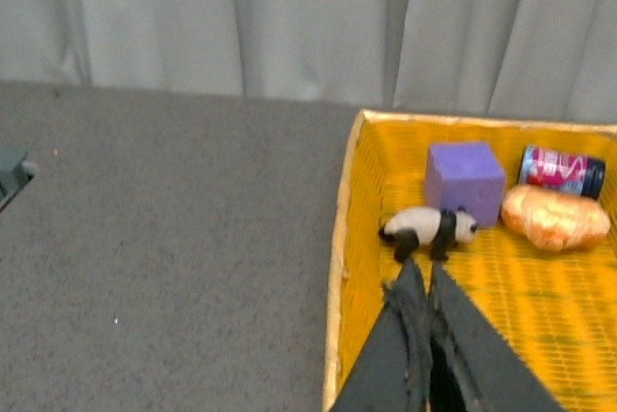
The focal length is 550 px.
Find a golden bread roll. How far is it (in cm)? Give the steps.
Location: (557, 220)
Opposite edges: (502, 209), (607, 233)
Apparent size = sqrt((607 - 502)^2 + (233 - 209)^2) = 108 px
Actual size ≈ 9.3 cm
Distance from the camera = focal length * actual size / apparent size = 550 * 9.3 / 108 = 47.4 cm
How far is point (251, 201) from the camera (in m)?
0.547
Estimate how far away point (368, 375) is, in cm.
7.0
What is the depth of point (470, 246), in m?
0.501
